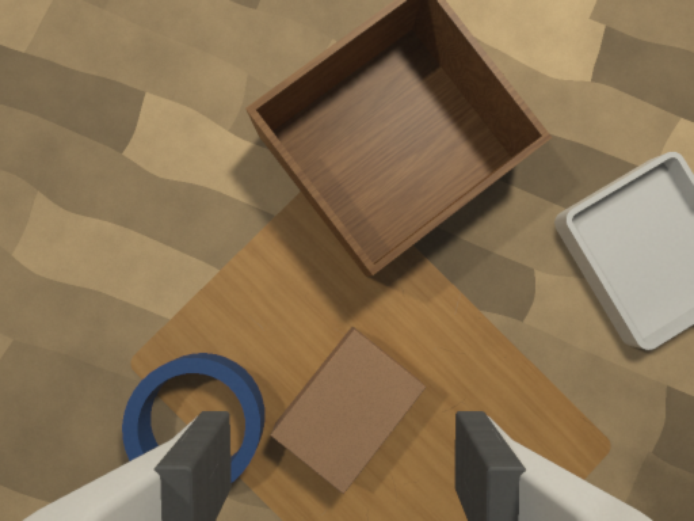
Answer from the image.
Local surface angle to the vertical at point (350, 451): 90°
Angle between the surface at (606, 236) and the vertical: 90°
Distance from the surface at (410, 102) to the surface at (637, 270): 0.23 metres
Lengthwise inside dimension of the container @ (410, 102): 0.15 metres
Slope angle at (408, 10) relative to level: 90°
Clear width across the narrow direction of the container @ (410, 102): 0.13 metres
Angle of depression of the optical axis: 86°
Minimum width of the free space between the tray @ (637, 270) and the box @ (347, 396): 0.16 metres
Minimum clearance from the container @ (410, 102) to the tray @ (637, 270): 0.05 metres
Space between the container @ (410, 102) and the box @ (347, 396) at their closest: 0.04 metres
